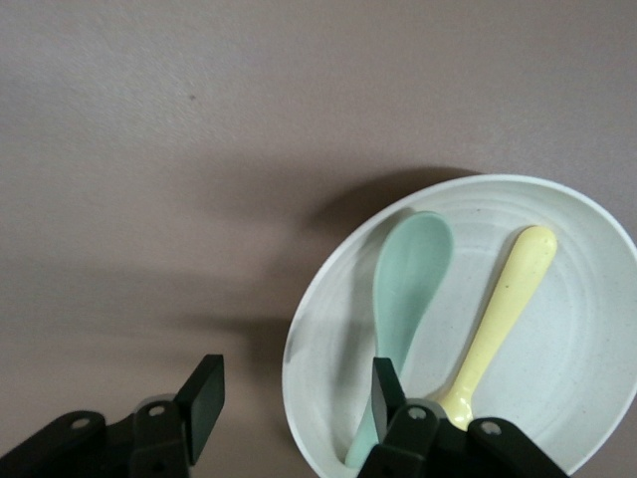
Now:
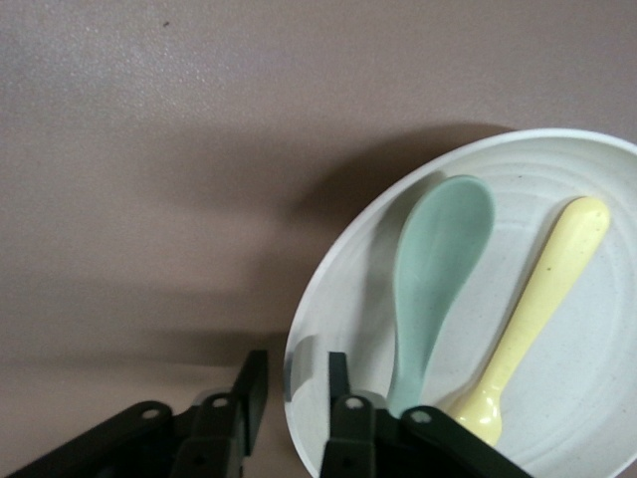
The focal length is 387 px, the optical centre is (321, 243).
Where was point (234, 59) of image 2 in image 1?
[244, 122]
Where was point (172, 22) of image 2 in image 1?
[197, 97]
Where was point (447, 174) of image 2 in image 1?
[415, 209]
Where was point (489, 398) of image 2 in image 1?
[462, 399]
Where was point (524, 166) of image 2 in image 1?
[480, 202]
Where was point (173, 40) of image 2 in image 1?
[198, 110]
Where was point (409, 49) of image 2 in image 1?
[382, 111]
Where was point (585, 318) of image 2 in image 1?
[545, 329]
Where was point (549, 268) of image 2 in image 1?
[507, 286]
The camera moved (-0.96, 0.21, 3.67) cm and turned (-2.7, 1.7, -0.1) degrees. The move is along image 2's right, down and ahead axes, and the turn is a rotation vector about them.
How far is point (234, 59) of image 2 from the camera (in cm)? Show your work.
Match in image 1: (244, 122)
Lens distortion: small
Corrected for the turn = (244, 122) rotated by (2.7, -1.7, 0.1) degrees = (231, 101)
Disparity in y = 101 − 59 = 42 px
Pixels from centre = 101 − 243 = -142 px
Depth = (focal length × move down − pixels from centre × move ahead) ÷ disparity = (387 × 0.21 − (-142) × 3.67) ÷ 42 = (81.27 − (-521.14)) ÷ 42 = 602.41 ÷ 42 = 14.3 cm
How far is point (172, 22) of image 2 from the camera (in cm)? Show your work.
Match in image 1: (197, 97)
Lens distortion: small
Corrected for the turn = (197, 97) rotated by (2.7, -1.7, 0.1) degrees = (182, 74)
Disparity in y = 74 − 22 = 52 px
Pixels from centre = 74 − 243 = -169 px
Depth = (focal length × move down − pixels from centre × move ahead) ÷ disparity = (387 × 0.21 − (-169) × 3.67) ÷ 52 = (81.27 − (-620.23)) ÷ 52 = 701.5 ÷ 52 = 13.5 cm
